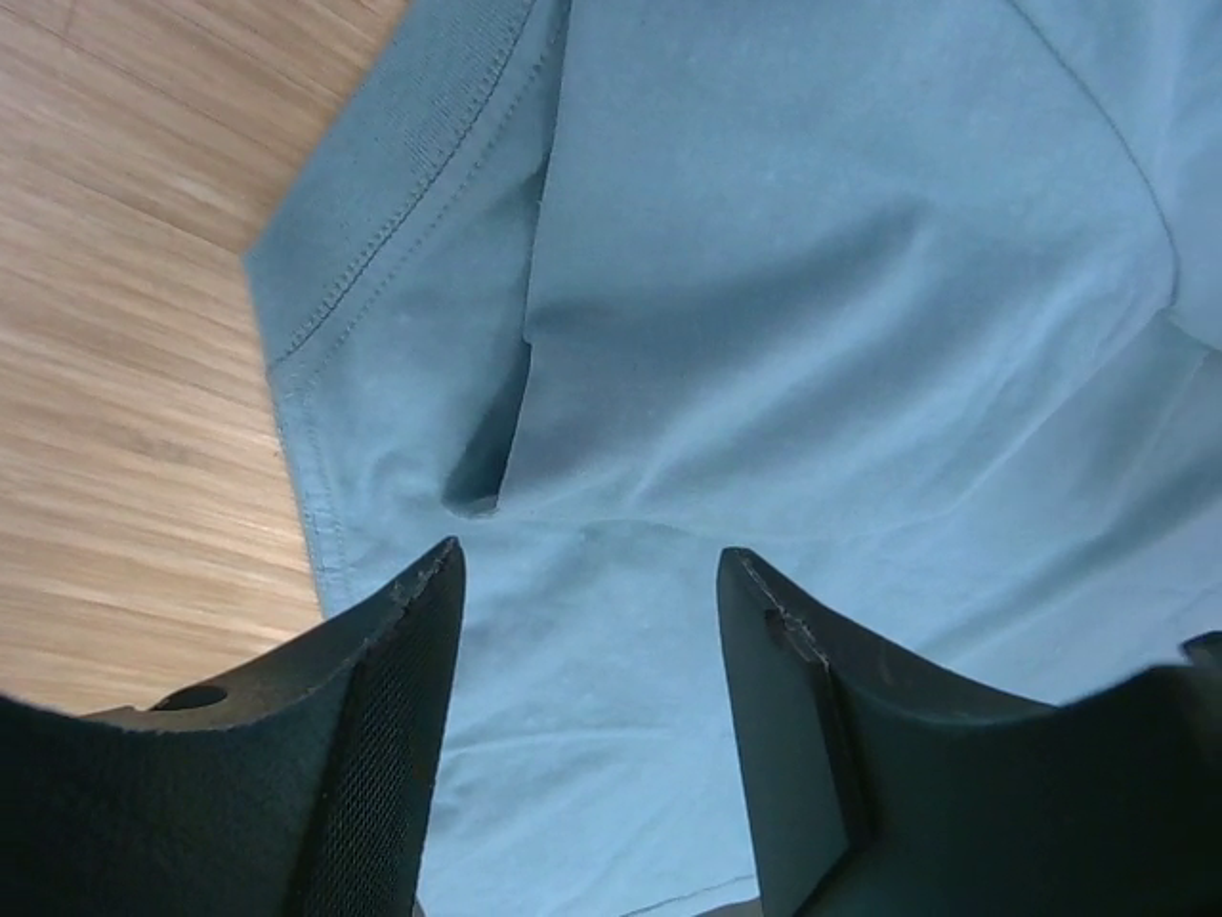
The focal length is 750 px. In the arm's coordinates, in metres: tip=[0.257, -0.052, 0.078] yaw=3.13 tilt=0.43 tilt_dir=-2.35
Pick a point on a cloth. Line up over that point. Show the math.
Cloth: pixel (634, 287)
Where the gripper would land: (547, 453)
Gap right in the picture ~ 0.030 m
Gap up in the picture ~ 0.031 m
Picture right, in the arm's axes = (cos(yaw), sin(yaw)) = (cos(3.13), sin(3.13)) = (-1.000, 0.012)
Picture up, in the arm's axes = (-sin(yaw), cos(yaw)) = (-0.012, -1.000)
Move = gap right * picture right + gap up * picture up = 0.030 * (-1.000, 0.012) + 0.031 * (-0.012, -1.000) = (-0.030, -0.031) m
New position = tip + move = (0.257, -0.052) + (-0.030, -0.031) = (0.227, -0.083) m
Length of the move = sqrt((-0.030)**2 + (-0.031)**2) = 0.043 m
Lined up already (within 0.02 m)? 0.043 >= 0.02, so no
